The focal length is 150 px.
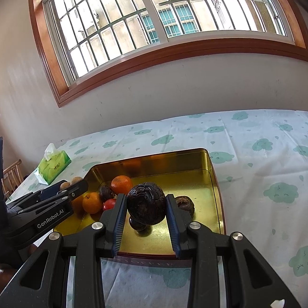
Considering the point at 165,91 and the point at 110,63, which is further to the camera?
the point at 110,63

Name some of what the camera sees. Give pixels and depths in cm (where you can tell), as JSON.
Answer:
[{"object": "window", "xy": [146, 28]}, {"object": "clouded cloth", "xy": [276, 166]}, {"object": "green tissue pack", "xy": [54, 167], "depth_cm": 41.1}]

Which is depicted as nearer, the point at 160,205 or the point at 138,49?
the point at 160,205

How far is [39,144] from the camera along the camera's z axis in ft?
3.880

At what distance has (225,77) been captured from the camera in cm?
48.6

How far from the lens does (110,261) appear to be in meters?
0.156

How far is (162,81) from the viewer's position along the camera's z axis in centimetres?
58.3

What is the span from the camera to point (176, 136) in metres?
0.413

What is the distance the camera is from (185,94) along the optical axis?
58.6 cm

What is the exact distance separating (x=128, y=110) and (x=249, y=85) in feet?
1.947

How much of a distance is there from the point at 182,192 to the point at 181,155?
0.064 m

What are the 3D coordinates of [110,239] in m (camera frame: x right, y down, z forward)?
(-0.024, 0.046, 0.066)

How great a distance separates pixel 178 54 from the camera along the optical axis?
48.6 cm

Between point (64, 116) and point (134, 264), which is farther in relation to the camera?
point (64, 116)

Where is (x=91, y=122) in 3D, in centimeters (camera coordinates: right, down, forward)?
(-38.5, -19.6, 82.6)

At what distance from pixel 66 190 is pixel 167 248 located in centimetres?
14.7

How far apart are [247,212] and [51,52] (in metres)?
1.238

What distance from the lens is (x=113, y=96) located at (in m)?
0.689
